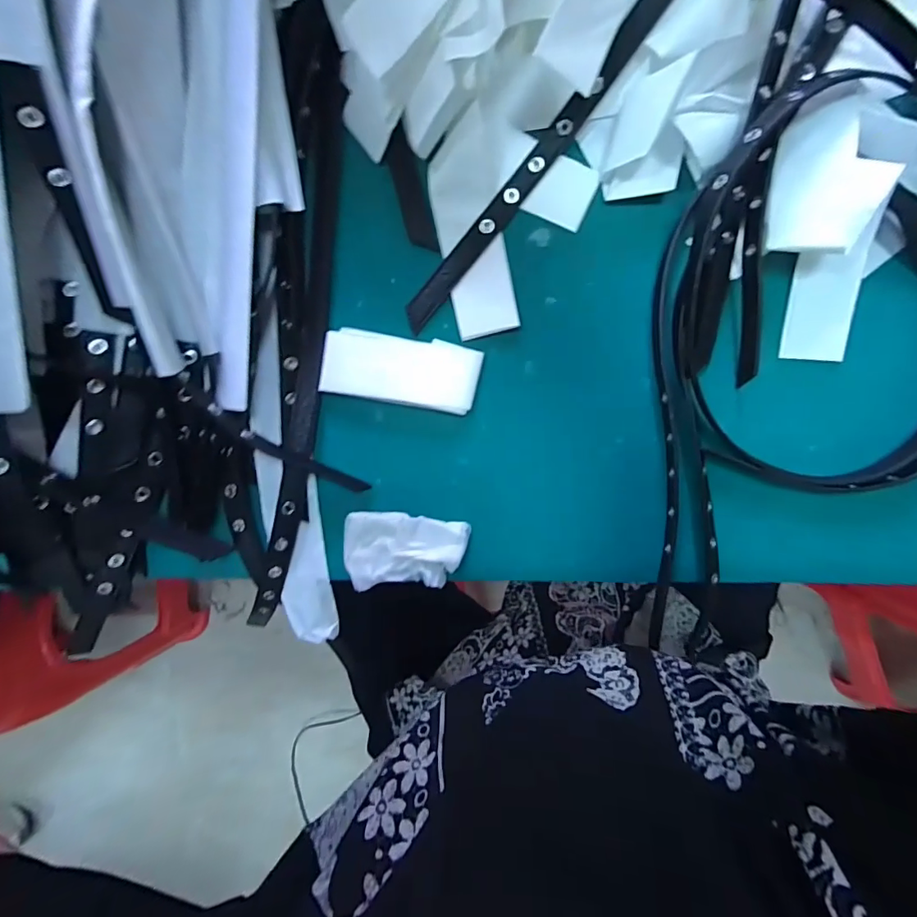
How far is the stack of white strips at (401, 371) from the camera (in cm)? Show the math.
Edges: (322, 357), (478, 382)
Actual size ~ 12.4 cm
Apparent size = sqrt((478 - 322)**2 + (382 - 357)**2) = 158 px
Focal length ~ 490 px
Distance = focal length * actual size / apparent size = 490 * 12.4 / 158 = 38.5 cm
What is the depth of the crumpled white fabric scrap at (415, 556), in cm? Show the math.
Edges: (343, 549), (466, 549)
Actual size ~ 10.0 cm
Apparent size = 466 - 343 = 123 px
Distance = focal length * actual size / apparent size = 490 * 10.0 / 123 = 39.8 cm
